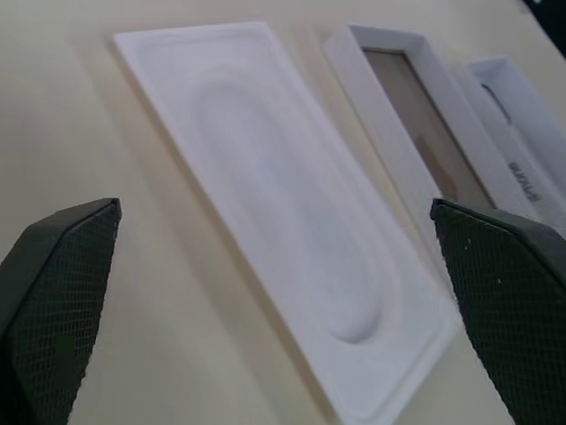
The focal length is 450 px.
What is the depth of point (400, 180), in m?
0.23
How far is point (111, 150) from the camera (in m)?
0.15
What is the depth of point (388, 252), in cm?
20.5
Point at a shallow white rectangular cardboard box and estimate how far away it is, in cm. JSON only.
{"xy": [368, 319], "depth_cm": 18.1}
